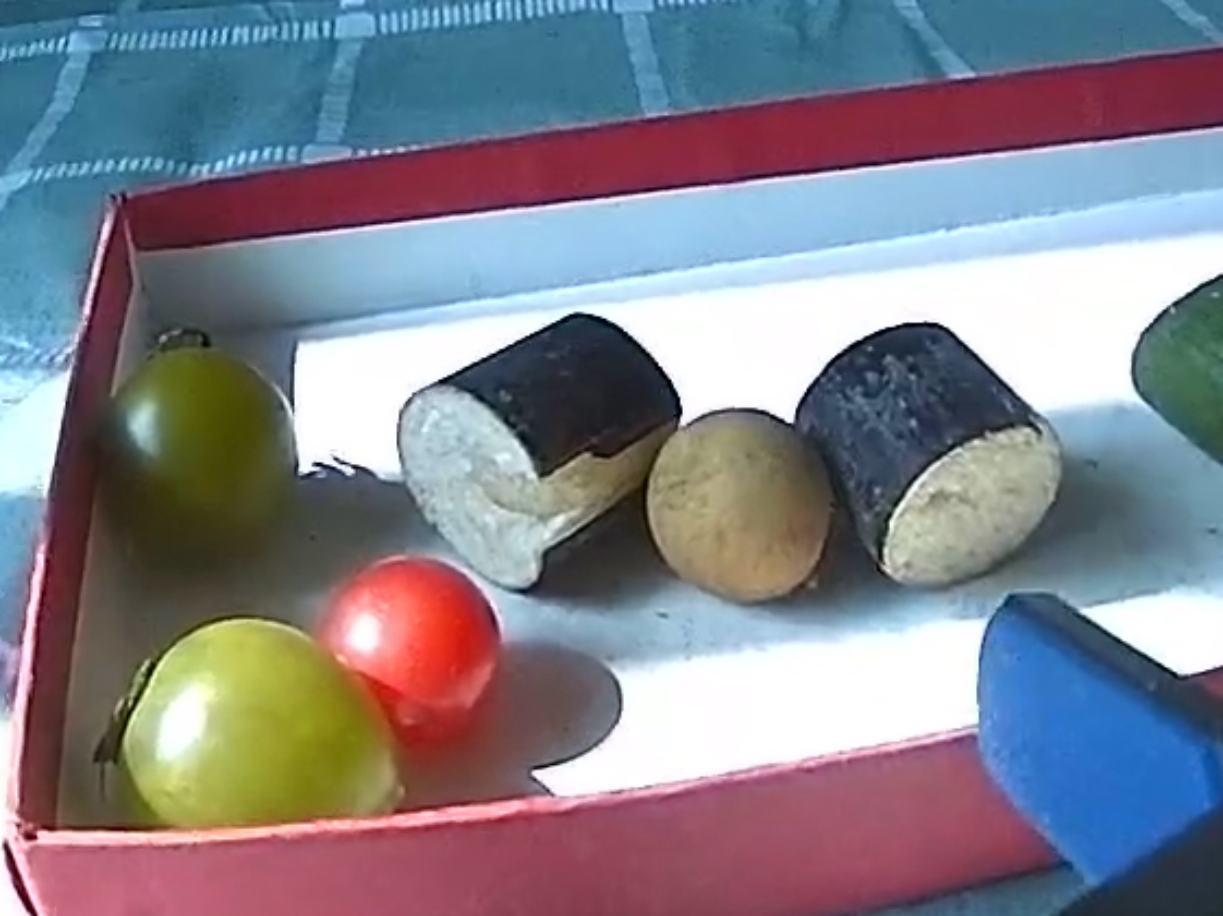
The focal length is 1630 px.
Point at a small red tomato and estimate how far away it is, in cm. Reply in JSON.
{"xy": [410, 622], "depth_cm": 21.5}
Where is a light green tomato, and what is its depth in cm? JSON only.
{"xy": [243, 720], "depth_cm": 18.9}
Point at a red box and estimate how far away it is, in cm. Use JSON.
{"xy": [1030, 210], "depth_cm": 35.2}
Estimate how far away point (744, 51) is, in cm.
47.9
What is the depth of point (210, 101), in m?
0.481
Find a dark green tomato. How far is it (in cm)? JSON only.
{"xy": [192, 426], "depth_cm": 25.5}
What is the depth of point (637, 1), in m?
0.526
